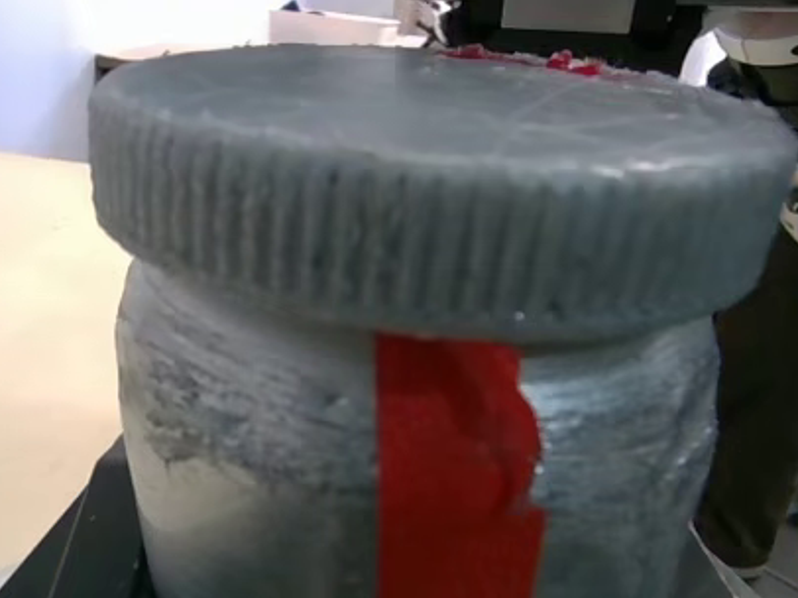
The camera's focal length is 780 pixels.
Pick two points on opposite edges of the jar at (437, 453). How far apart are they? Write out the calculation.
Actual size: about 4.6 cm
Opposite edges: (128, 453), (712, 453)
Size in the image = 712 - 128 = 584 px
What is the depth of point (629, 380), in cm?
5.6
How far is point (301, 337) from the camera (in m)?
0.05
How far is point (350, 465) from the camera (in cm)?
5.4
